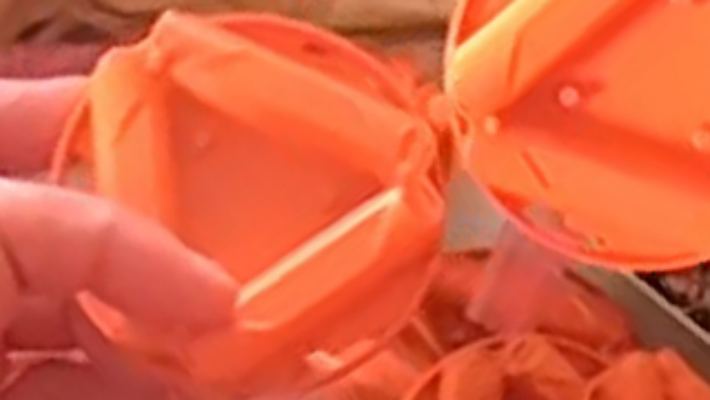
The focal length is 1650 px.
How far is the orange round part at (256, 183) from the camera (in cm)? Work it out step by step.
Edges: (63, 175), (448, 175)
True size ≈ 6.4 cm
Apparent size = 448 − 63 = 385 px
Distance from the camera = focal length × true size ÷ apparent size = 1650 × 6.4 ÷ 385 = 27.4 cm
